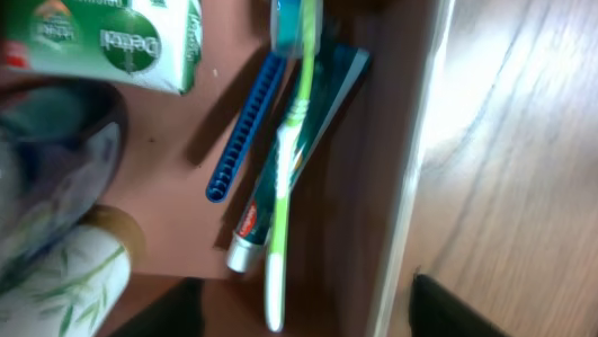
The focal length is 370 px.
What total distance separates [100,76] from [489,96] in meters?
0.212

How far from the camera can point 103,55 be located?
17.3cm

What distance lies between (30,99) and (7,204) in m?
0.052

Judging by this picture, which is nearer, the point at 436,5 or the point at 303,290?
the point at 436,5

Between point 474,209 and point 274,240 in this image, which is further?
point 474,209

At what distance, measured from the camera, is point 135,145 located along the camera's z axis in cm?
21.8

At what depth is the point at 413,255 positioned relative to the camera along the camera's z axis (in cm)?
24.9

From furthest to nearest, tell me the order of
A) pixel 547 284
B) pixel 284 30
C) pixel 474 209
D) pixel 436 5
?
pixel 547 284, pixel 474 209, pixel 284 30, pixel 436 5

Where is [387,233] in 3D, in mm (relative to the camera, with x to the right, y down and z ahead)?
(34, 25, 140)

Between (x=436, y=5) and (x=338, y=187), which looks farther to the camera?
(x=338, y=187)

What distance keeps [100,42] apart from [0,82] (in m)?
0.052

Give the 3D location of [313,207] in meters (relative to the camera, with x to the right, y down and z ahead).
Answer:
(0.009, 0.025, 0.232)

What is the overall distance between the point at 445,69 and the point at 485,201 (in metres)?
0.091

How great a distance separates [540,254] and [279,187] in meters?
0.194

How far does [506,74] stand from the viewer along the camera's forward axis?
0.691 feet

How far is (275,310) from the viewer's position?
0.202 meters

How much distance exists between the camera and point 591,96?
0.708 feet

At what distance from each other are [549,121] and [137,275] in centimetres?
27.8

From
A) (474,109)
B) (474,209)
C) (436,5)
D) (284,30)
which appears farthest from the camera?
(474,209)

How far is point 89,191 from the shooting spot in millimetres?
181

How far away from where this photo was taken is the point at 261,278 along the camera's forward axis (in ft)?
0.806

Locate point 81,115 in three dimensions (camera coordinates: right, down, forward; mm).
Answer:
(-99, -24, 166)

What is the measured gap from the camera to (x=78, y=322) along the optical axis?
15.8 cm
